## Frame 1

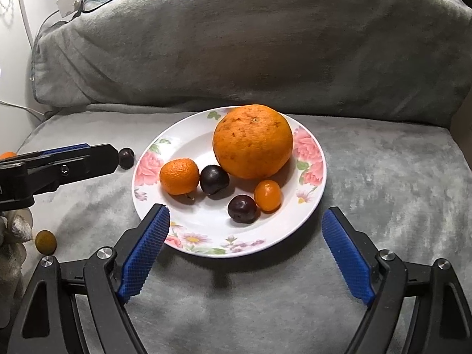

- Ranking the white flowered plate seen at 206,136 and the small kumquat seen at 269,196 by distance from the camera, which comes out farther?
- Probably the white flowered plate.
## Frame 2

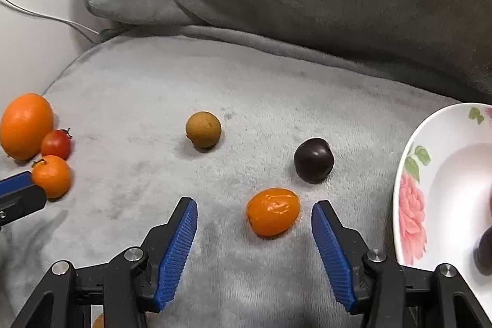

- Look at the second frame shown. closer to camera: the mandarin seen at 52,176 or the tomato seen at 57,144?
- That's the mandarin.
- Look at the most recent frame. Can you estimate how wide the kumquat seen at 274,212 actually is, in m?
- Approximately 0.029 m.
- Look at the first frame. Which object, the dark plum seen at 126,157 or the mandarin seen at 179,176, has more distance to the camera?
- The dark plum is the more distant one.
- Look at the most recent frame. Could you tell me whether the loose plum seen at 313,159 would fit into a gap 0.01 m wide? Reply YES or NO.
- NO.
